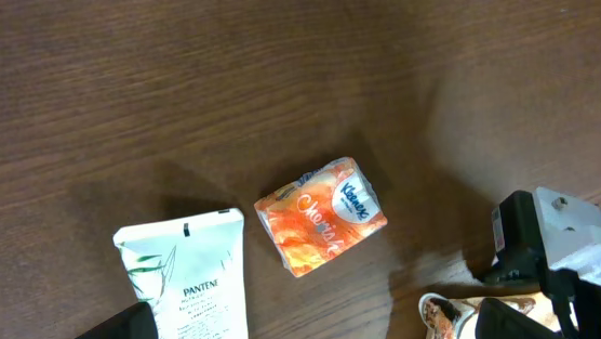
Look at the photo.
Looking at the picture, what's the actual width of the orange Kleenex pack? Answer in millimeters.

74 mm.

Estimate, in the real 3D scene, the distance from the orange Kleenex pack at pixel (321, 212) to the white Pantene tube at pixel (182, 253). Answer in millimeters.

86 mm.

